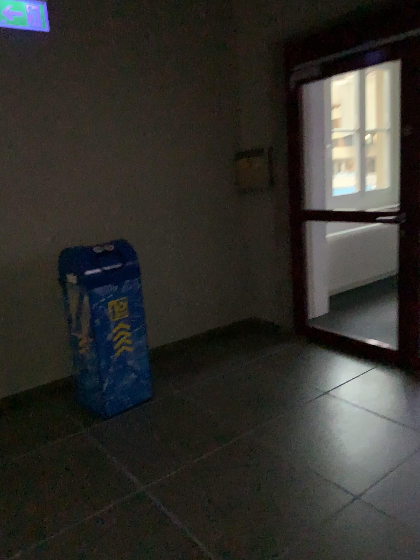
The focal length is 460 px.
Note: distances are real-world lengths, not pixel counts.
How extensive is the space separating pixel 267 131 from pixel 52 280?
7.14 ft

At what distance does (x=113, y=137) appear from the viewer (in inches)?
135

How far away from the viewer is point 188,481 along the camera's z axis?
2.25 metres

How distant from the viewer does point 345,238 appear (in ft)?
15.8

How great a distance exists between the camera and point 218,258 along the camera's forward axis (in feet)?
13.7

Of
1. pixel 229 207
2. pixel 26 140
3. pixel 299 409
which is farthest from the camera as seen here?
pixel 229 207

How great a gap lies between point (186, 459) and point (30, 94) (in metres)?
2.47

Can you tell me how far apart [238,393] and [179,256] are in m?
1.34

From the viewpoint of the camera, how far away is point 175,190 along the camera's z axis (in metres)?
3.82

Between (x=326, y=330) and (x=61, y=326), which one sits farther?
(x=326, y=330)

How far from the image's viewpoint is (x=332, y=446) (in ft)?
7.97

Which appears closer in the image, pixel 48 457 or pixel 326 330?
pixel 48 457

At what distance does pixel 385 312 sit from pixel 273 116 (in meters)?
2.29

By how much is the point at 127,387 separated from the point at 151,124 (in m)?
1.99

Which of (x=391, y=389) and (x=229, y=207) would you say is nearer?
(x=391, y=389)

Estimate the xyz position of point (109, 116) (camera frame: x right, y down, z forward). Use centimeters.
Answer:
(-73, -115, 339)

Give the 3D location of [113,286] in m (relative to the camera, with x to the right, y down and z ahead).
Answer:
(-0.58, 0.08, 2.84)

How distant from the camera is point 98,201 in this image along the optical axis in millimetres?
3430

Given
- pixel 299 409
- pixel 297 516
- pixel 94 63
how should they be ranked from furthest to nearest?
1. pixel 94 63
2. pixel 299 409
3. pixel 297 516

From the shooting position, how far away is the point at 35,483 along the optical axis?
2.33 meters

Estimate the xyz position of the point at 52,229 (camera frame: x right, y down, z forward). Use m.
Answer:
(-1.09, -0.31, 3.25)

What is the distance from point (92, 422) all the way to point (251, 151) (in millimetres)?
2544

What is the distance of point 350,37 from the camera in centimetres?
318
